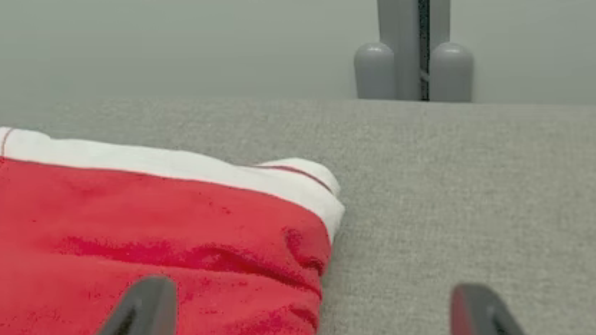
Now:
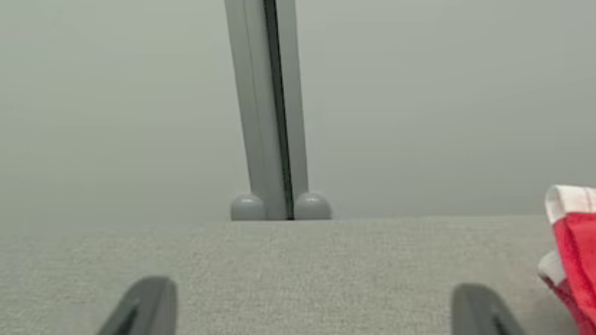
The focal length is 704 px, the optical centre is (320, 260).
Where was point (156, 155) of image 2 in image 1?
out of view
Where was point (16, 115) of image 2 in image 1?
out of view
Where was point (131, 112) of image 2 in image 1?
out of view
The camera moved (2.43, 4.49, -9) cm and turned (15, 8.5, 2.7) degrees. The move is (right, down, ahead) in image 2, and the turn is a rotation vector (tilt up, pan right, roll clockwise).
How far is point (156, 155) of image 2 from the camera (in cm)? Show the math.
Same point in image 1: out of view, so can't triangulate
Depth by eye ≈ 74.0 cm
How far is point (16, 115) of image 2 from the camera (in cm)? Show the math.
Same point in image 1: out of view, so can't triangulate
Depth by eye ≈ 73.3 cm
